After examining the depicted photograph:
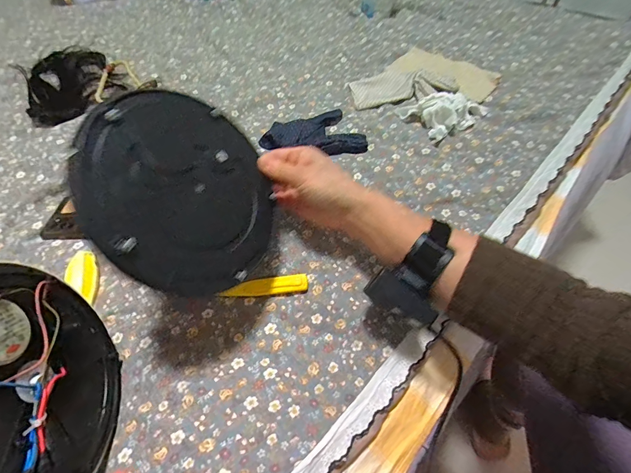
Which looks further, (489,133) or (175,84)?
(175,84)

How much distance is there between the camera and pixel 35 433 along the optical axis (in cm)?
25.0

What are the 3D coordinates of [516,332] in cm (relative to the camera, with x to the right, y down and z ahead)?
(17.5, 8.4, 29.1)

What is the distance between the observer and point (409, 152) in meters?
0.523

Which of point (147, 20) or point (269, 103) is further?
point (147, 20)

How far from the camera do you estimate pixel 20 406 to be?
25.3 centimetres

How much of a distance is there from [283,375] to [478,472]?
0.644m

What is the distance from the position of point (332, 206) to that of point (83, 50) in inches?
30.18

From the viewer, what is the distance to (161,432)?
314 millimetres

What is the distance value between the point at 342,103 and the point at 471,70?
0.732 feet

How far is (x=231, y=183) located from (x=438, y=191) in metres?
0.300

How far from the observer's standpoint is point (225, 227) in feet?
1.060

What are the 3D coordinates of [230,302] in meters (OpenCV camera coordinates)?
(-0.101, 0.078, 0.394)

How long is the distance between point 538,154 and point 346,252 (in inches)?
13.14

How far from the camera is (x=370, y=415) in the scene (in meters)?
0.347

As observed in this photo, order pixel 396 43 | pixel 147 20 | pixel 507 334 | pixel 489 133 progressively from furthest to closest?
1. pixel 147 20
2. pixel 396 43
3. pixel 489 133
4. pixel 507 334

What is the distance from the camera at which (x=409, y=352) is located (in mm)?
379

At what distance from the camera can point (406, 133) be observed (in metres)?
0.535

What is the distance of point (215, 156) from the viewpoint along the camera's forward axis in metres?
0.330

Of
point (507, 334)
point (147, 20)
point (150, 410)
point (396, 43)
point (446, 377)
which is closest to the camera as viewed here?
point (507, 334)

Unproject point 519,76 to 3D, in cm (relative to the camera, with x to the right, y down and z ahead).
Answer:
(33.9, -26.5, 55.5)

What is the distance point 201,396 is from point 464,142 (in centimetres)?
49.6
